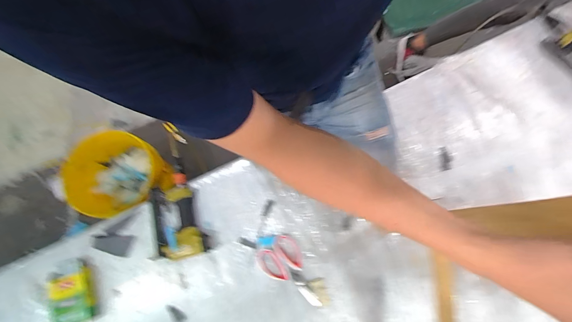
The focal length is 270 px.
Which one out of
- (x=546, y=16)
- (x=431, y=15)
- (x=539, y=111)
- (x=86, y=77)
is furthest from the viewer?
(x=431, y=15)

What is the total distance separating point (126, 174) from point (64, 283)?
64.5cm

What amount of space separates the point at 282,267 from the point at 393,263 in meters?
0.278

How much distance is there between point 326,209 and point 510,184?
0.507 meters

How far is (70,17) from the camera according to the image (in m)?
0.187

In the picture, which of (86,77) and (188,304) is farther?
(188,304)

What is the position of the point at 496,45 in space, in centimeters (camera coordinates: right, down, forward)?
(65.2, -35.5, 82.6)

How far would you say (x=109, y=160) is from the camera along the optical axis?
119.5 centimetres

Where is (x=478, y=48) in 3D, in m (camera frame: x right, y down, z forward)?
(0.589, -0.343, 0.819)

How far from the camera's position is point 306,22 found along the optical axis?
0.288 metres

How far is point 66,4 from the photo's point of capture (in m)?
0.181

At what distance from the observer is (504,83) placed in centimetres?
78.6

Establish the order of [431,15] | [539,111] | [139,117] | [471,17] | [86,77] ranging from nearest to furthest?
[86,77], [539,111], [471,17], [139,117], [431,15]

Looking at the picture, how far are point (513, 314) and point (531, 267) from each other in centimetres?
64.3

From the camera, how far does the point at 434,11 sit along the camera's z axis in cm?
164.0

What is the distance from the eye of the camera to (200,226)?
2.218 ft

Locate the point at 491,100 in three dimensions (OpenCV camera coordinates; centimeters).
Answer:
(59.7, -17.5, 77.4)

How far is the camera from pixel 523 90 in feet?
2.530

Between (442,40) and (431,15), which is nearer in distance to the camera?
(442,40)

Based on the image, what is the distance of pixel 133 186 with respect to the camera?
1224mm

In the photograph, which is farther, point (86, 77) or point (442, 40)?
point (442, 40)

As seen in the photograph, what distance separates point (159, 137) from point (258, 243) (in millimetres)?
1067

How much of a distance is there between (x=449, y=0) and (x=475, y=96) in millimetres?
1303
